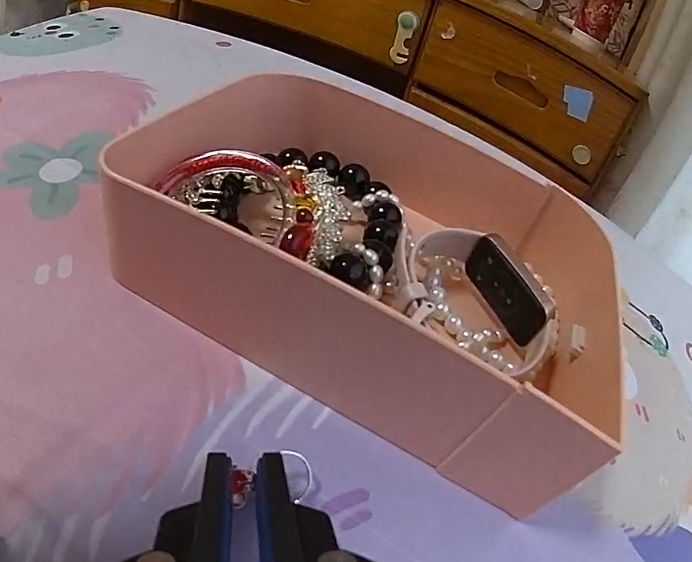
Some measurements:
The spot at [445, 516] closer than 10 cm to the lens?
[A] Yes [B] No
B
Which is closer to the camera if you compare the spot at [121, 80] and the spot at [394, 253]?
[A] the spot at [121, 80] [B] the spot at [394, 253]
B
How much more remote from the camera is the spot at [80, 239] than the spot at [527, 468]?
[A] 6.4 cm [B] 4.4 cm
B
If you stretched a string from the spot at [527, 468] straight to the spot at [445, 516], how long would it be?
2.9 cm.
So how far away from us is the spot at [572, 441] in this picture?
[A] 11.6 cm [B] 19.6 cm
A
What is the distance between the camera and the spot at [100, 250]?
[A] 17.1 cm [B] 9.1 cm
A
